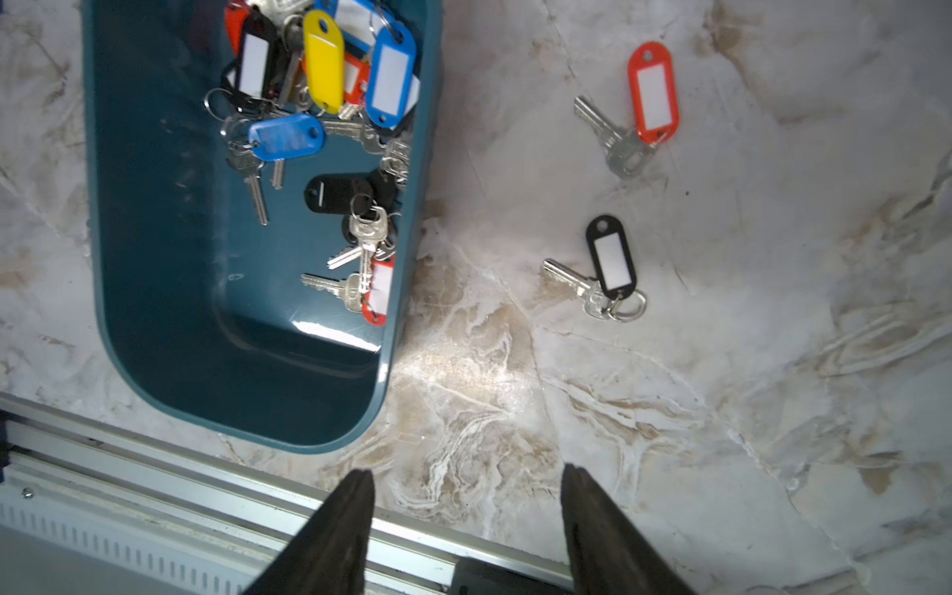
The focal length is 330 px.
Which side of the red key tag at (649, 65), right or left as the camera sees it, would you poke so that it slides closer to the blue tag at (289, 137)? Answer in JSON.

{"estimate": "right"}

In a left-right flipped copy of this picture, which side would the blue tag at (289, 137) be on relative to the red key tag at (649, 65), left or right? Answer in JSON.

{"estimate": "right"}

